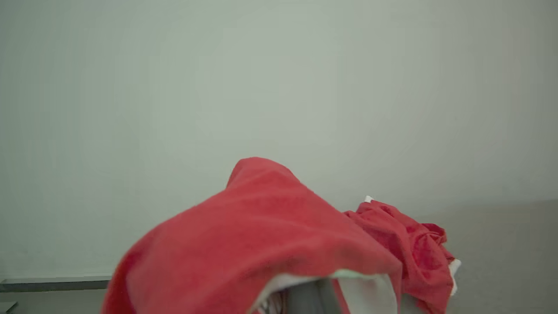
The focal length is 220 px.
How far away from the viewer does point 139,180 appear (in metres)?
0.66

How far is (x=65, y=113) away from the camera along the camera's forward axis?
22.99 inches

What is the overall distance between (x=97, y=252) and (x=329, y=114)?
903mm

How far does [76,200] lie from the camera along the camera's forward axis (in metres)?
0.66

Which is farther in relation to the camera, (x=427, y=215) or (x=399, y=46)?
(x=427, y=215)

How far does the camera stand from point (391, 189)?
0.72m

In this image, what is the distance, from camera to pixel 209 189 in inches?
26.74

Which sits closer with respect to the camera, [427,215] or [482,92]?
[482,92]

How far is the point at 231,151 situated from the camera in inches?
25.49

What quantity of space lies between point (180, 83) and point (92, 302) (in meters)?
0.81

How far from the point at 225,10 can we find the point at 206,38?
0.09 meters

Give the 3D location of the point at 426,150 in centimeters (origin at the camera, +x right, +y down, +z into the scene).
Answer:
(49.2, -7.8, 68.3)

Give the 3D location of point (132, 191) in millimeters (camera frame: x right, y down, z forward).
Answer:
(-452, 55, 665)

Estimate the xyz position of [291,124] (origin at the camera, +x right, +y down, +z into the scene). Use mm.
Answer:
(44, -150, 634)

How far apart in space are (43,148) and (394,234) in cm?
92.1

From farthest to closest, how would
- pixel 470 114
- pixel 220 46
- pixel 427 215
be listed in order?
pixel 427 215
pixel 470 114
pixel 220 46

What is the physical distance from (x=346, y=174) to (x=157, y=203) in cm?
61.9

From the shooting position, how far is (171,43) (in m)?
0.55

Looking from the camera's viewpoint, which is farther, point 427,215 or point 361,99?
point 427,215

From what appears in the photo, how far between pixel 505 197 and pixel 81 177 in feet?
4.85

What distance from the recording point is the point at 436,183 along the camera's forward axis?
72.3cm

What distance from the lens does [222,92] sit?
0.60 meters

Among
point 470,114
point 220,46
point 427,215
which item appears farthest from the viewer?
point 427,215
